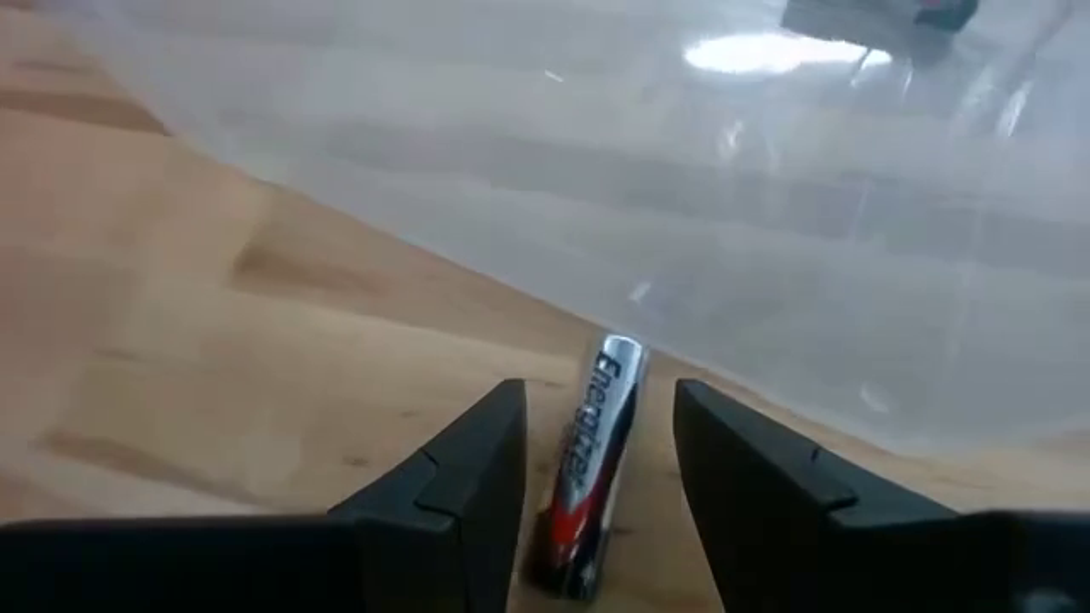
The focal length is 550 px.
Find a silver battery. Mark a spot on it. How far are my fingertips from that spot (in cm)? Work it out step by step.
Where the fingertips would meet: at (609, 402), depth ~ 10.9 cm
Silver battery: at (586, 446), depth ~ 10.7 cm
Forward = object depth - fingertip depth = 10.7 - 10.9 = -0.2 cm
Right of the fingertips ~ -0.5 cm
Down from the fingertips ~ 0.8 cm
Straight-line distance = sqrt(forward**2 + right**2 + down**2) = sqrt((-0.2)**2 + (-0.5)**2 + 0.8**2) = 1.0 cm
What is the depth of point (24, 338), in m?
0.134
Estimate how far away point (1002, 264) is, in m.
0.125
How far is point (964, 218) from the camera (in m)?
0.131
